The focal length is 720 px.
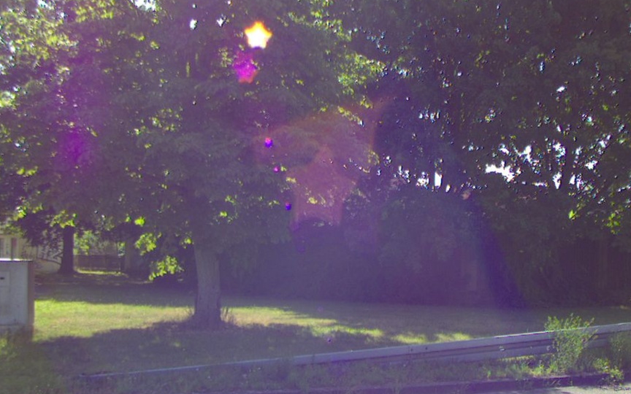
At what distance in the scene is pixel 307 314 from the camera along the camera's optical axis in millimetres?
16052

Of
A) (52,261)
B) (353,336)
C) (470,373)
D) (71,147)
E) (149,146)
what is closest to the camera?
(470,373)

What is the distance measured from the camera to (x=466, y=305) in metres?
21.3

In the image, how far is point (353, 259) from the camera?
2485cm

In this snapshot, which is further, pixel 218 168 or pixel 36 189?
pixel 36 189

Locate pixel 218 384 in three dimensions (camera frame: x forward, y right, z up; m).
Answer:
(8.06, -1.10, -2.06)

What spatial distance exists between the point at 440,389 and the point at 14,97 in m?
8.06

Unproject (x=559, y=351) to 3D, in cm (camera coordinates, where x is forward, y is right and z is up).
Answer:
(1014, 345, -210)

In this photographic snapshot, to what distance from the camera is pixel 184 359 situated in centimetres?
950

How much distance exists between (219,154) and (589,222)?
1433 centimetres

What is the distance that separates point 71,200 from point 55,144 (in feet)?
3.88

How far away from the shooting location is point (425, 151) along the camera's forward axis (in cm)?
2002

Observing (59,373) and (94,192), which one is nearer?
(59,373)

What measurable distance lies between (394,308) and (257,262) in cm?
680

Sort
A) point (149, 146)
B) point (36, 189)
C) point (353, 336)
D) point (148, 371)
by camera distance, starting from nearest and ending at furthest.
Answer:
point (148, 371) < point (149, 146) < point (353, 336) < point (36, 189)

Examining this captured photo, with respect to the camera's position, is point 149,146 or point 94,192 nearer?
point 149,146

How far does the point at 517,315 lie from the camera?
56.5 feet

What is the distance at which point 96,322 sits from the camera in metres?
14.0

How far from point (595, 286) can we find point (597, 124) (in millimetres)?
5142

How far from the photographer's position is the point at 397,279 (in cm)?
2325

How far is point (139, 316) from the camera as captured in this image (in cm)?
1554

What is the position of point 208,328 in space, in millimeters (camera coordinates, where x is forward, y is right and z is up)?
(12686, -1901, -2253)

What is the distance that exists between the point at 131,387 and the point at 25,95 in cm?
590
